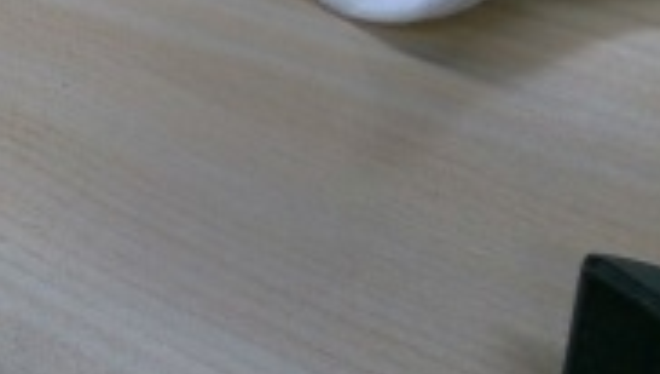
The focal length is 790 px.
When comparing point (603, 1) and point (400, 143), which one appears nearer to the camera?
point (400, 143)

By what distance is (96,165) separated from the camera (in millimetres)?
117

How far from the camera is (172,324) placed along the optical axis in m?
0.105

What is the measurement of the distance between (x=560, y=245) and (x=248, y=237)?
0.148ft

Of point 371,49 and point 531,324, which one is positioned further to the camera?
point 371,49

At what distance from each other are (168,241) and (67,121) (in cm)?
2.7

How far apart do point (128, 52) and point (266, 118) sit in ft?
0.086

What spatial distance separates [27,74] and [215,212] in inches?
1.59

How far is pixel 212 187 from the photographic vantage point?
118mm

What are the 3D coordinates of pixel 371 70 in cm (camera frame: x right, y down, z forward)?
(0.6, -1.9, 13.5)

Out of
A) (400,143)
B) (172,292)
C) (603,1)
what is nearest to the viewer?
(172,292)

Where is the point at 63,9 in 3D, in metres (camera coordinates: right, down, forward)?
(-0.046, -0.031, 0.133)

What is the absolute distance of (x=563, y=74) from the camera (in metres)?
0.141

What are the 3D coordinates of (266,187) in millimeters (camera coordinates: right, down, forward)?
(-10, 0, 119)

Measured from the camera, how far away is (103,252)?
0.109 meters

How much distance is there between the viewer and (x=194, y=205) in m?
0.116

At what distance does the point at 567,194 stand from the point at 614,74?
0.027m

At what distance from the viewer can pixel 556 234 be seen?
4.83 inches

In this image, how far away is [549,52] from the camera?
14.3cm

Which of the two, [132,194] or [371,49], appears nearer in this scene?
[132,194]

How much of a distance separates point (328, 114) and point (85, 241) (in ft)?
0.144

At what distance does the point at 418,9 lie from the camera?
136 mm

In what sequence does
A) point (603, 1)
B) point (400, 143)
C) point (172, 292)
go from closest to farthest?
point (172, 292), point (400, 143), point (603, 1)
